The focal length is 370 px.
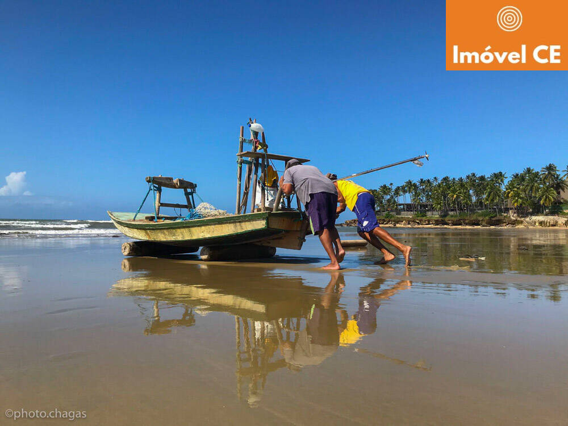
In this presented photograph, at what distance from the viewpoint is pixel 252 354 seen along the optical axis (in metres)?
2.30

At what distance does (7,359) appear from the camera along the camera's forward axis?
227 centimetres

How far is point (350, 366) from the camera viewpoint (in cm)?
208

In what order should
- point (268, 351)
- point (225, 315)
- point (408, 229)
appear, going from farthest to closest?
point (408, 229), point (225, 315), point (268, 351)

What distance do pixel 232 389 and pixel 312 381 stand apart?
41 centimetres

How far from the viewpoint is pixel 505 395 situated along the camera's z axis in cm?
173

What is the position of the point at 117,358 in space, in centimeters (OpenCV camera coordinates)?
(-103, 90, 228)

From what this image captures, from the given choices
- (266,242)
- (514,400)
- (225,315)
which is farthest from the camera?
(266,242)

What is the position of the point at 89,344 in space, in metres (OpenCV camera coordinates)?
(-1.35, 0.91, 2.54)

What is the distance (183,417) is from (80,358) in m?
1.09

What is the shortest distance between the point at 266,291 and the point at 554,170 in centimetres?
8878

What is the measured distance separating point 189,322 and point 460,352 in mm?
2046

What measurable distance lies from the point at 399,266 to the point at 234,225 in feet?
11.5

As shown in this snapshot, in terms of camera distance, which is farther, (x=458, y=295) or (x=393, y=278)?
(x=393, y=278)

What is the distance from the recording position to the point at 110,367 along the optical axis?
2121mm

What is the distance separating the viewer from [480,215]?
3012 inches

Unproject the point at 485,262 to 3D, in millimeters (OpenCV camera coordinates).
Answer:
(4170, 1029, 7594)

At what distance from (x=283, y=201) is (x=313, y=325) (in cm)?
608

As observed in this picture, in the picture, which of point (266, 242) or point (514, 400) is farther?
point (266, 242)

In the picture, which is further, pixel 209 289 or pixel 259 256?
pixel 259 256

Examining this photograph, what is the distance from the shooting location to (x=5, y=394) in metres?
1.80

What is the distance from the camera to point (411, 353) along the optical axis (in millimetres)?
2287

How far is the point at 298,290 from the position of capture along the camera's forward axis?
4477 mm
